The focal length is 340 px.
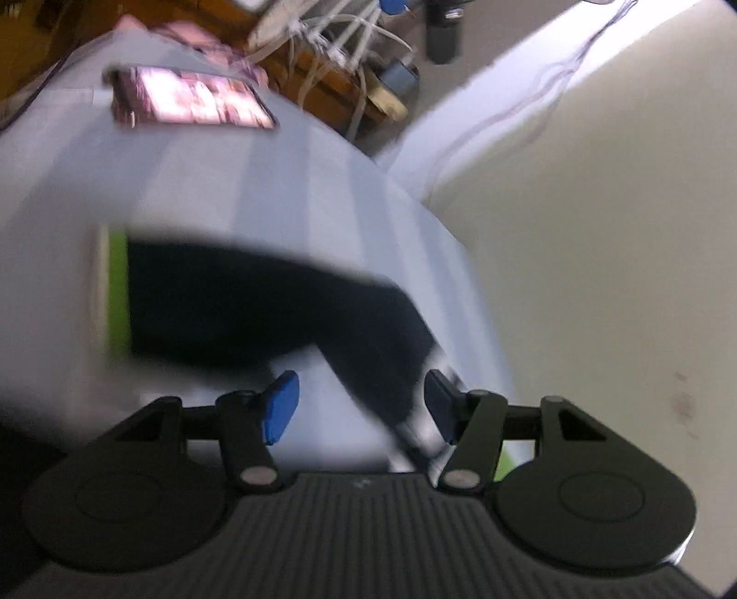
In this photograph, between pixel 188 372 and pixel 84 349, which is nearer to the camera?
pixel 84 349

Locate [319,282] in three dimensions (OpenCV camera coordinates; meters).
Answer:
(-0.036, -0.019, 0.293)

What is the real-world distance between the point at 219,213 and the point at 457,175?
2.263 feet

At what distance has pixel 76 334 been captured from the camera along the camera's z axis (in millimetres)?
133

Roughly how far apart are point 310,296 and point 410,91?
0.756 meters

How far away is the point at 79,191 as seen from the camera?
6.59 inches

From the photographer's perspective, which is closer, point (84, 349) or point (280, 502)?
point (280, 502)

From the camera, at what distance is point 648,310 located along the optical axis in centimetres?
38.8

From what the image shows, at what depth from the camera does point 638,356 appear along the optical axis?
0.383m

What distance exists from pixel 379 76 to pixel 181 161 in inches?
28.04

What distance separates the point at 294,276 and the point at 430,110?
0.648 m

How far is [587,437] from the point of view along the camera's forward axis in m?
0.070

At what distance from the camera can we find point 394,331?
0.331 meters

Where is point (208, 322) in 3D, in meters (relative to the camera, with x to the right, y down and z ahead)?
(-0.094, 0.011, 0.198)

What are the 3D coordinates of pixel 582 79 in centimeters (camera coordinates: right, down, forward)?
(52.6, -53.6, 56.1)

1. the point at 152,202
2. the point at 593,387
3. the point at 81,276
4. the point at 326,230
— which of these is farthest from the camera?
the point at 593,387

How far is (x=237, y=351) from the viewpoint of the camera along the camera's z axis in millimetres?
201

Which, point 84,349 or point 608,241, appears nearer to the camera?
point 84,349

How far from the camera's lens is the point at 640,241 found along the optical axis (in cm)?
42.1

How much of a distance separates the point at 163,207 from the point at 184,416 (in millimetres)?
196

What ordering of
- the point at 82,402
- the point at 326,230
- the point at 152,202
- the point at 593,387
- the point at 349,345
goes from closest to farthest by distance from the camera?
the point at 82,402 < the point at 152,202 < the point at 349,345 < the point at 326,230 < the point at 593,387

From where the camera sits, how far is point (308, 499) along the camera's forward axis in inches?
2.07

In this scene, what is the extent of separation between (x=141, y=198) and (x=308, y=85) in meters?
0.670
